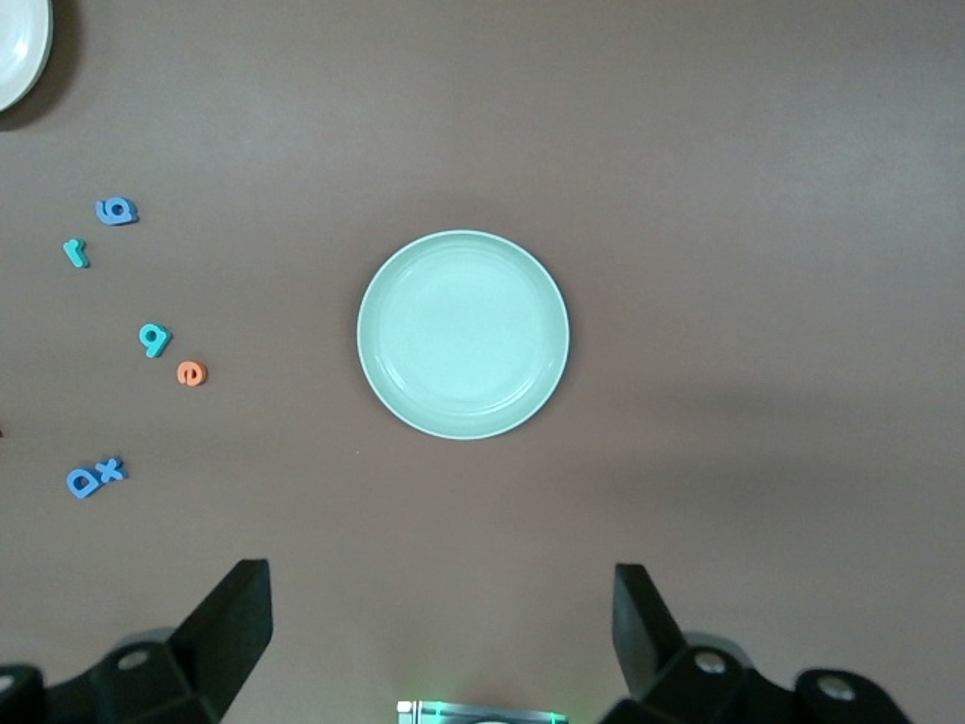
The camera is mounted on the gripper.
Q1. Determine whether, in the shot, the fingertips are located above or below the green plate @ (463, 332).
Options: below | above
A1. below

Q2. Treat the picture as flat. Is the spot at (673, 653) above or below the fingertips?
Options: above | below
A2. below

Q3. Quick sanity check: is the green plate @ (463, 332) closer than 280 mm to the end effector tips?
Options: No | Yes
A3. No

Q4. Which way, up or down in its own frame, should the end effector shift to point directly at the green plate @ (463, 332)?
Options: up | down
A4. up

